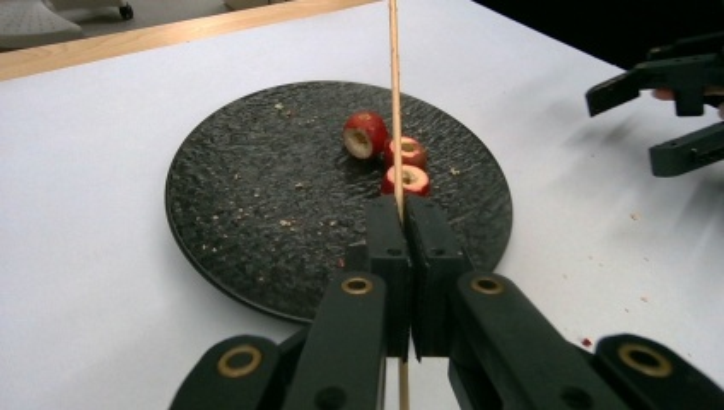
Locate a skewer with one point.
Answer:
(393, 94)

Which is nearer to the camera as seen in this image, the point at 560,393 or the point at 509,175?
the point at 560,393

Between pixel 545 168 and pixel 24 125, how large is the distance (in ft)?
1.264

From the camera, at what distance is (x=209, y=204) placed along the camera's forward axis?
20.6cm

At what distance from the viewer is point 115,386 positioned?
0.514ft

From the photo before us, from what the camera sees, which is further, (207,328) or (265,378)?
(207,328)

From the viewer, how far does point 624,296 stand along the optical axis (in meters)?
0.217

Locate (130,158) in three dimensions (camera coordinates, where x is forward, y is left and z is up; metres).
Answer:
(0.249, 0.156, 0.031)

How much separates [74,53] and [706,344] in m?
0.539

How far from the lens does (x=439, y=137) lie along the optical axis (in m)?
0.275

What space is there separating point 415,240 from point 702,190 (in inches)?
13.24

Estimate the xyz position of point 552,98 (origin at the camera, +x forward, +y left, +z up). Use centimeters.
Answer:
(37.2, -19.4, 10.7)

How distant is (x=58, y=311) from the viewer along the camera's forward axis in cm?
17.5

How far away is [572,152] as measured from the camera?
0.311m

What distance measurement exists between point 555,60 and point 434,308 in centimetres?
45.8

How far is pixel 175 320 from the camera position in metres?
0.179

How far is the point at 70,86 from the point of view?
29.3cm

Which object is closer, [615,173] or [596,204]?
[596,204]

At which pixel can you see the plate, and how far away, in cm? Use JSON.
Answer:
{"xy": [256, 222], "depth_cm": 20.8}
